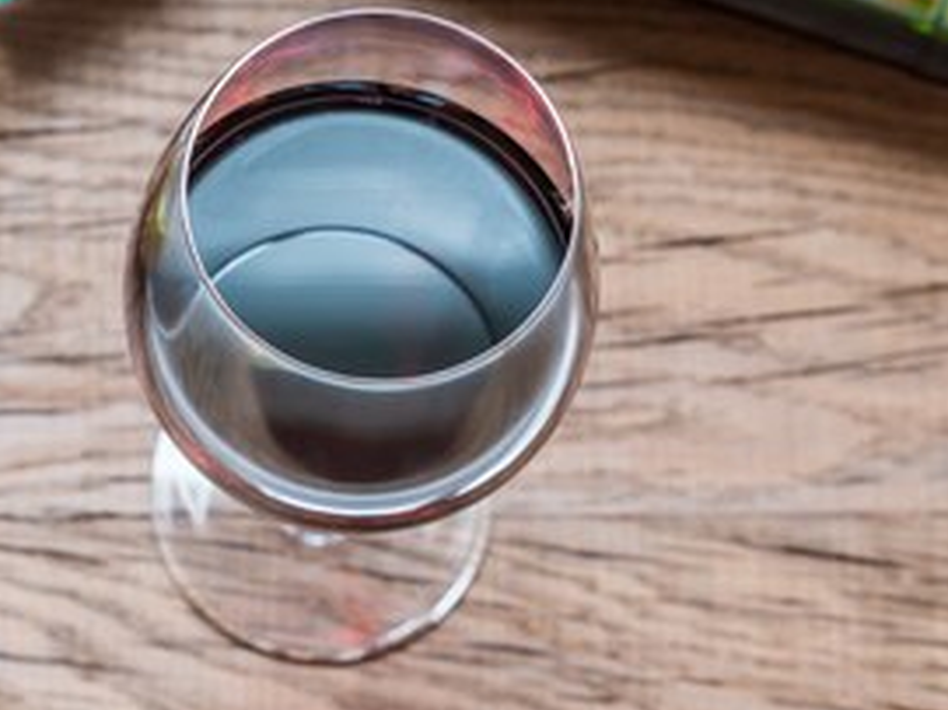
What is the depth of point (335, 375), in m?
0.766
